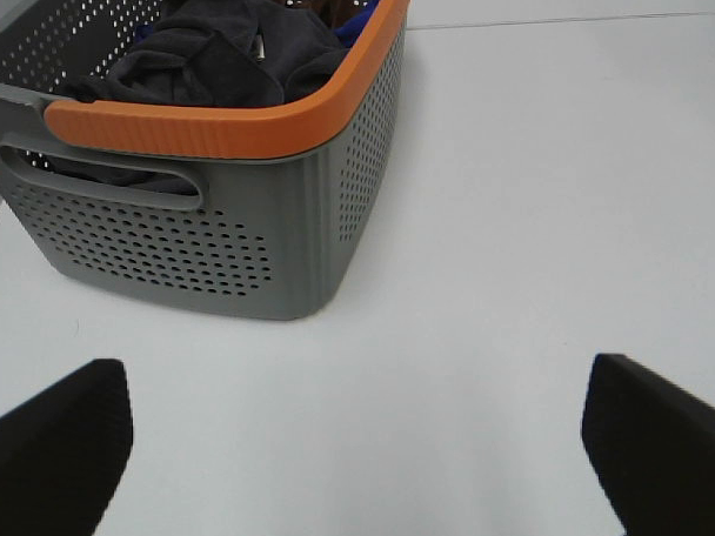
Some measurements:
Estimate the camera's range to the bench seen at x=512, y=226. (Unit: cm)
approximately 48.5 cm
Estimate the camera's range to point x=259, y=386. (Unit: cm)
approximately 39.2 cm
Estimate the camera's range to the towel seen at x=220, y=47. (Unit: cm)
approximately 45.0 cm
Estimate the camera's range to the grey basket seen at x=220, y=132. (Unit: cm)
approximately 26.8 cm
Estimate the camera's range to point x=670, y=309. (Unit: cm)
approximately 43.2 cm
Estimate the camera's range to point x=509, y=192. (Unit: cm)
approximately 51.1 cm
